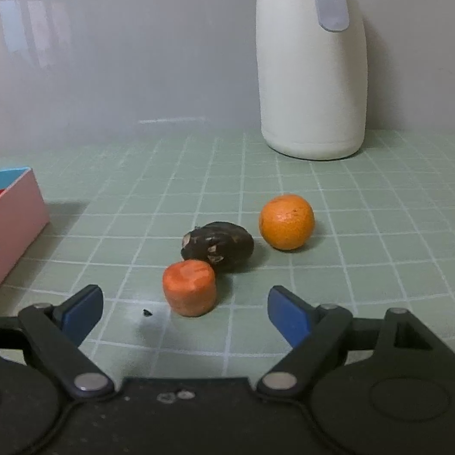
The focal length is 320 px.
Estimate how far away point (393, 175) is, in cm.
27.5
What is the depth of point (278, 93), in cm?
30.3
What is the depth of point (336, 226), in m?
0.23
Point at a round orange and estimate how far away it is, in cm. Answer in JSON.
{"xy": [285, 219], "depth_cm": 19.4}
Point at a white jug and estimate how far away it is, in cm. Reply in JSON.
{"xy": [309, 23], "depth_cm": 24.2}
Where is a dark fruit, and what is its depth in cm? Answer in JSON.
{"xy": [224, 245], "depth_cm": 18.1}
